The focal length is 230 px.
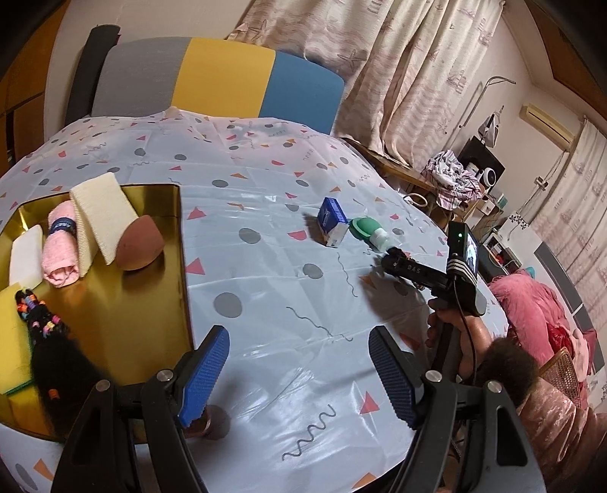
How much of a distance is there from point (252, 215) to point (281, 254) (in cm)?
8.6

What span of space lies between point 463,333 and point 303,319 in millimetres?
198

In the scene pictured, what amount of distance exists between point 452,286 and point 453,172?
1.702m

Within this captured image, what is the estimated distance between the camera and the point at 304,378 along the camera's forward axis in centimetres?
20.4

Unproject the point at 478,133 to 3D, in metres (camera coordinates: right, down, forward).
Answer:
(1.579, -1.151, 1.332)

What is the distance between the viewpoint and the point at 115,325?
163 mm

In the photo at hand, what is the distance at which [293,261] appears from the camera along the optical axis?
1.046 feet

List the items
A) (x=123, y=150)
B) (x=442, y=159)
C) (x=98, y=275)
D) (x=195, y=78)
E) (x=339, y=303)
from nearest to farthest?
(x=98, y=275) → (x=339, y=303) → (x=123, y=150) → (x=195, y=78) → (x=442, y=159)

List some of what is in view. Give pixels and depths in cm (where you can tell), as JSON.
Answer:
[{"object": "black hairpiece", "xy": [52, 348]}, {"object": "pink rolled towel", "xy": [58, 247]}, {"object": "brown sponge", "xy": [139, 248], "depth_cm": 19.0}, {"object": "gold tray", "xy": [113, 299], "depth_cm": 17.8}, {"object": "desk", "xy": [265, 273], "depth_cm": 28.0}, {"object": "green bottle", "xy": [370, 231], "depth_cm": 43.2}]

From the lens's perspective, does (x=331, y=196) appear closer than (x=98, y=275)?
No

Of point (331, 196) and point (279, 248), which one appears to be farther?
point (331, 196)

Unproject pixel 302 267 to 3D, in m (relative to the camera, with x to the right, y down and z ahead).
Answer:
(0.005, 0.003, 0.318)

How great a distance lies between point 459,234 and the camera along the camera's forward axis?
25.5cm

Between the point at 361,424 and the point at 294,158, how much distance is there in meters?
0.621

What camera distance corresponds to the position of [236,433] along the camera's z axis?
5.75 inches

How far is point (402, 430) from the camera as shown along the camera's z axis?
0.189 meters

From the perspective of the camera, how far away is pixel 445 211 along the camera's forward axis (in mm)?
1806

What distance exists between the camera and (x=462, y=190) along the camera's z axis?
1.410 metres
